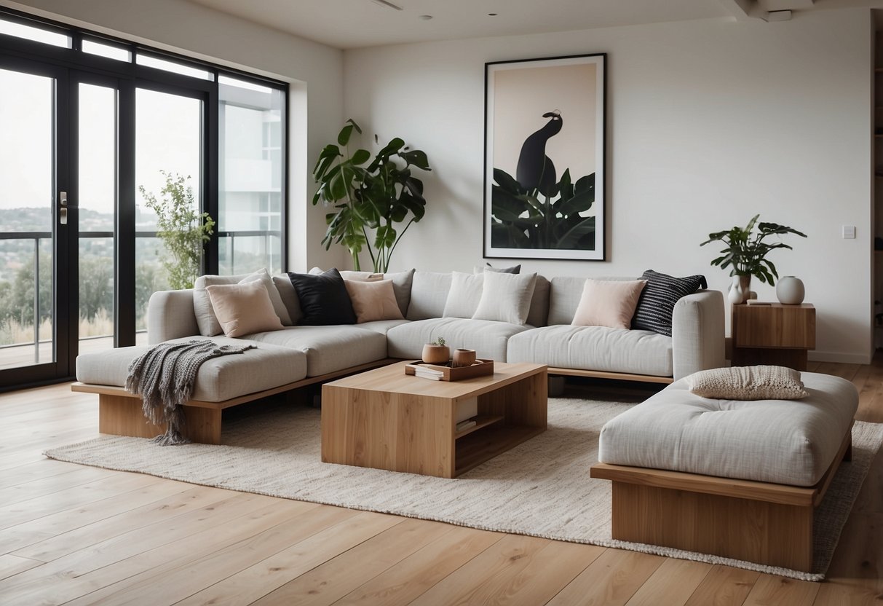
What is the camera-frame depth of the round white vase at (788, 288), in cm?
562.1
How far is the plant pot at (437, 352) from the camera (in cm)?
406.6
